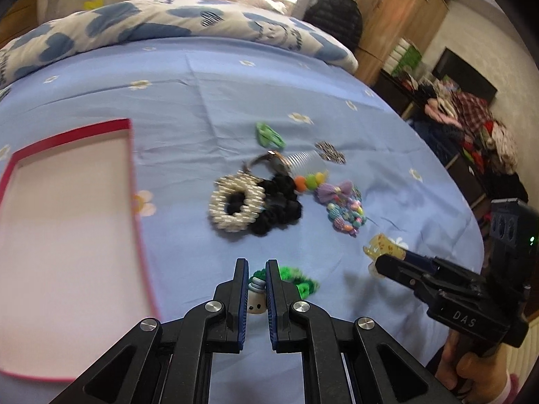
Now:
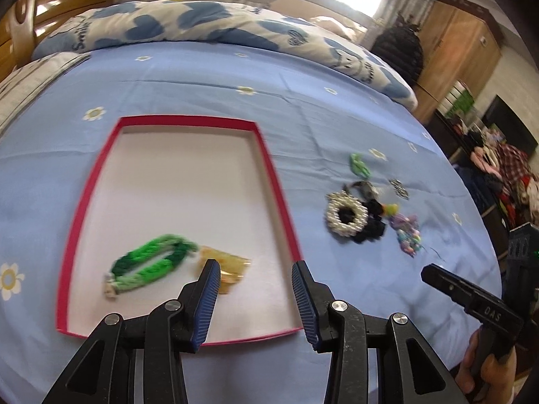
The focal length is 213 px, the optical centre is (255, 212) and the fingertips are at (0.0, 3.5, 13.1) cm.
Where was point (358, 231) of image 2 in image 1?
[248, 222]
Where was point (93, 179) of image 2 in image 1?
out of view
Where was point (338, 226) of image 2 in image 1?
[222, 221]
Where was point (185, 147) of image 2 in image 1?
[63, 166]
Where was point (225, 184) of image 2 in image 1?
[92, 197]
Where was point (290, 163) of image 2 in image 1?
[173, 153]
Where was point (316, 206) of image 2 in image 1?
[198, 198]
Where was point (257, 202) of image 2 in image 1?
[120, 210]
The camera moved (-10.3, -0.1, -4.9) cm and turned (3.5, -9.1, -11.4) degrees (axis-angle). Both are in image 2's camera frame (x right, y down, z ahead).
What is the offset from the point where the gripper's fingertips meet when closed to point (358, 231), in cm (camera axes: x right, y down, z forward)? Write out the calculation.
In image 1: (248, 222)
Lens distortion: too large to triangulate
Depth ≈ 23.9 cm
Right of the camera ≈ 12.5 cm
Down from the camera ≈ 2.3 cm
Offset = (right, down, depth) - fingertips = (12.5, 2.3, 23.9) - (0.0, 3.5, 13.1) = (12.5, -1.2, 10.8) cm
Would the fingertips close on that exact spot? no
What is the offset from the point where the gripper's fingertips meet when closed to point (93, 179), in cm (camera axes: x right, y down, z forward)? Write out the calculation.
In image 1: out of view, so can't triangulate
Depth ≈ 18.3 cm
Right of the camera ≈ -17.9 cm
Down from the camera ≈ -3.7 cm
Offset = (right, down, depth) - fingertips = (-17.9, -3.7, 18.3) - (0.0, 3.5, 13.1) = (-17.9, -7.2, 5.2) cm
Would the fingertips close on that exact spot? no
